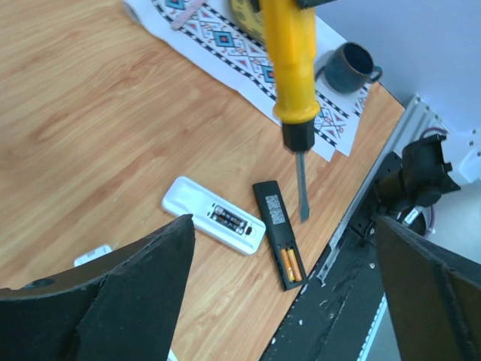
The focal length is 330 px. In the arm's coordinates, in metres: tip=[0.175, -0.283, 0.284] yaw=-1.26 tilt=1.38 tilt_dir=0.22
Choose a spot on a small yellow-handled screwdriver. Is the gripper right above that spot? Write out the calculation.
Small yellow-handled screwdriver: at (289, 20)
Going straight down, the gripper lands at: (183, 294)
Error right in the image: about -0.029 m (measured parallel to the ground, though from here the point appears right of the landing spot)
Error up in the image: about 0.041 m
Image right, in the arm's axes = (cos(yaw), sin(yaw)) = (cos(-1.26), sin(-1.26)) = (0.306, -0.952)
Image up, in the arm's axes = (-sin(yaw), cos(yaw)) = (0.952, 0.306)
Move = error right * image right + error up * image up = -0.029 * (0.306, -0.952) + 0.041 * (0.952, 0.306) = (0.030, 0.040) m
Goal = tip + move = (0.175, -0.283) + (0.030, 0.040) = (0.205, -0.243) m
Distance to move = sqrt(0.030^2 + 0.040^2) = 0.050 m
Lined up (within 0.02 m)? 0.050 >= 0.02, so no
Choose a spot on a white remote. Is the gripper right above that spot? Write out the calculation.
White remote: at (220, 219)
Going straight down, the gripper lands at: (183, 294)
Error right in the image: about 0.030 m
Error up in the image: about 0.089 m
Image right, in the arm's axes = (cos(yaw), sin(yaw)) = (cos(-1.26), sin(-1.26)) = (0.306, -0.952)
Image up, in the arm's axes = (-sin(yaw), cos(yaw)) = (0.952, 0.306)
Move = error right * image right + error up * image up = 0.030 * (0.306, -0.952) + 0.089 * (0.952, 0.306) = (0.094, -0.001) m
Goal = tip + move = (0.175, -0.283) + (0.094, -0.001) = (0.269, -0.284) m
Distance to move = sqrt(0.094^2 + (-0.001)^2) = 0.094 m
Lined up (within 0.02 m)? 0.094 >= 0.02, so no
